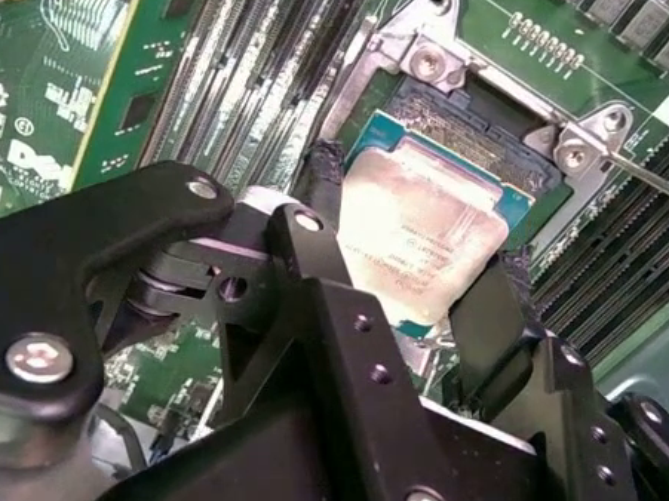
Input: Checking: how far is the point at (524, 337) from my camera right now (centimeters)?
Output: 12.3 centimeters
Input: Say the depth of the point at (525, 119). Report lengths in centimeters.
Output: 15.5 centimeters
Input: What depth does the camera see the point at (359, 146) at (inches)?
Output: 5.4 inches
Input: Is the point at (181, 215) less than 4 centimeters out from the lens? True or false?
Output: false
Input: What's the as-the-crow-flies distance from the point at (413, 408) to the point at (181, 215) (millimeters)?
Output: 49 millimeters
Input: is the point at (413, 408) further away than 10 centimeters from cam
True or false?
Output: false
